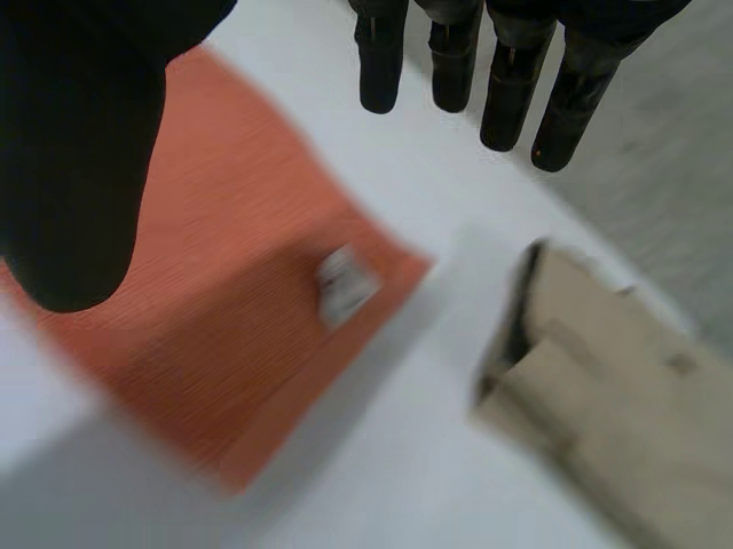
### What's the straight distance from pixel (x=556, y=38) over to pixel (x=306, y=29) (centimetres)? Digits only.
30.0

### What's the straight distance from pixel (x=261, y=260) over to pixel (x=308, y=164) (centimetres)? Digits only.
11.7

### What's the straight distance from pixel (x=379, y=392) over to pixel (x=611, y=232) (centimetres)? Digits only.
47.0

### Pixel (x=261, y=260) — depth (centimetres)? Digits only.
26.9

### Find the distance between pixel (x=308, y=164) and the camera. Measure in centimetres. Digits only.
35.5

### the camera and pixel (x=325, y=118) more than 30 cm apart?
Yep.

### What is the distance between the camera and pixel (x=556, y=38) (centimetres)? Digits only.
53.0

